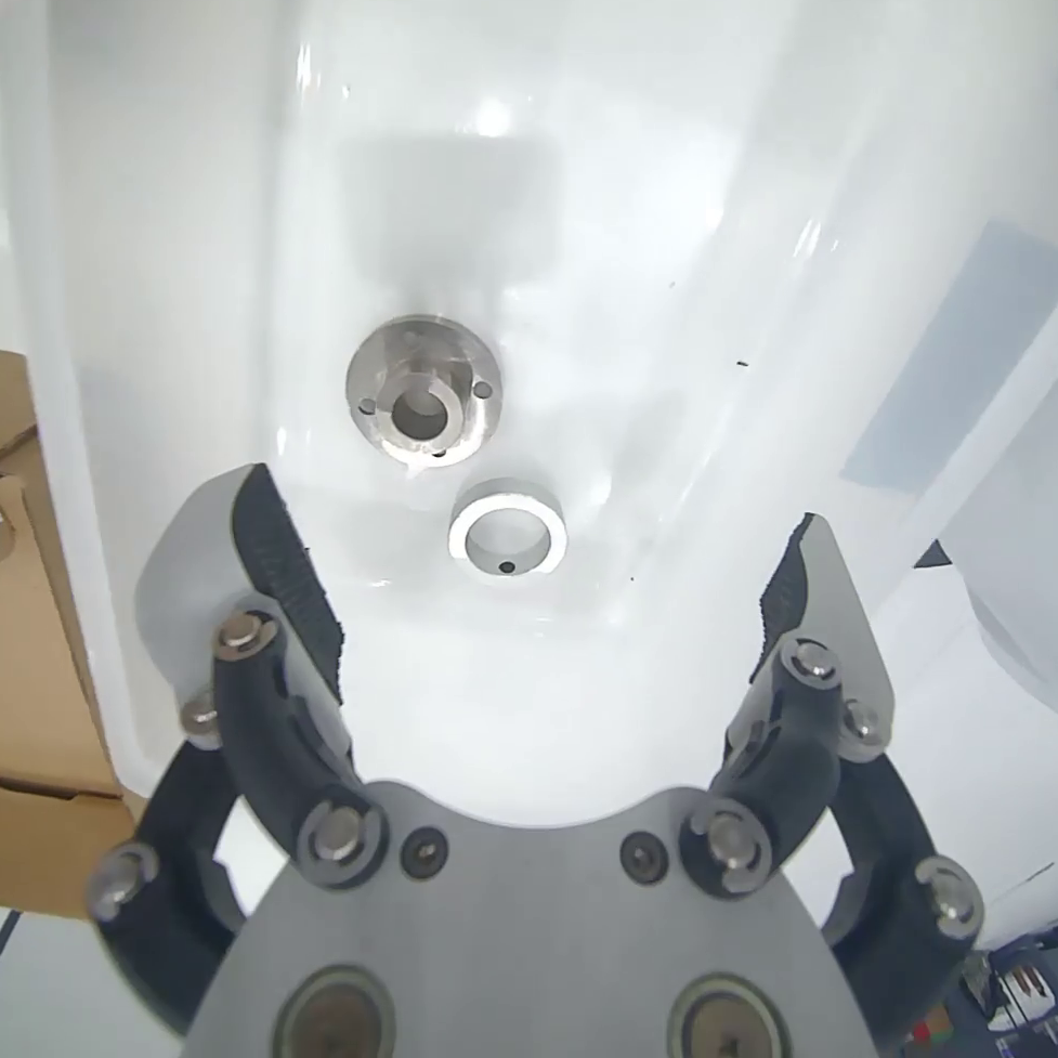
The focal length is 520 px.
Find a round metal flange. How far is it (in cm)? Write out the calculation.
Pixel: (422, 380)
Opposite edges: (370, 335), (480, 446)
Size in pixels = √((480 - 370)² + (446 - 335)²) = 156 px
True size ≈ 5.4 cm
Depth = focal length × true size / size in pixels = 520 × 5.4 / 156 = 18.0 cm
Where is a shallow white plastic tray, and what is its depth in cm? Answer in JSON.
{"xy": [779, 213], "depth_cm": 17.1}
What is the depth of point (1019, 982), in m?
3.559
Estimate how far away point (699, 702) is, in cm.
30.9
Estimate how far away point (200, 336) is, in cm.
17.8
